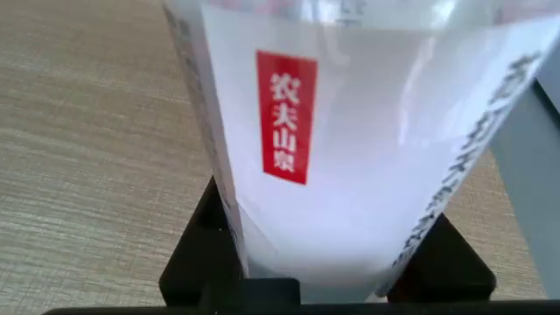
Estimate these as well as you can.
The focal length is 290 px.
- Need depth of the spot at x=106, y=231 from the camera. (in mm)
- About 156 mm
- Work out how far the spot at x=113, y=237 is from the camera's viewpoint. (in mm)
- About 156 mm
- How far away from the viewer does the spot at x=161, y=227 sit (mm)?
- About 165 mm
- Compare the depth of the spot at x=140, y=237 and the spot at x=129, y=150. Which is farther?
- The spot at x=129, y=150
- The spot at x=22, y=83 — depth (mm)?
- About 194 mm
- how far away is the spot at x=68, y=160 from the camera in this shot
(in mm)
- About 173 mm
